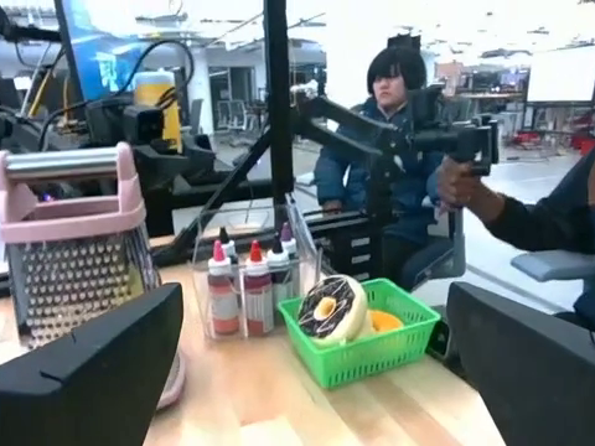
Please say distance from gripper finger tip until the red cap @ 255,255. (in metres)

0.388 metres away.

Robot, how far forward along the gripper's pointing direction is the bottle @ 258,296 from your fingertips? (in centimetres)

34.7 centimetres.

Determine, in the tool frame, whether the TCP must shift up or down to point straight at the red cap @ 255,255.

Move the gripper down.

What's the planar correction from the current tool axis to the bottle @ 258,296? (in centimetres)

Shift 4.2 centimetres left and 19.9 centimetres down.

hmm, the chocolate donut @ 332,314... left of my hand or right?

It's right for the chocolate donut @ 332,314.

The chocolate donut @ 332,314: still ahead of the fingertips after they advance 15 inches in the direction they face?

No

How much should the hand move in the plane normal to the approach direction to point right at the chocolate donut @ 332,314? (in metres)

You'd move 0.041 metres right and 0.171 metres down.

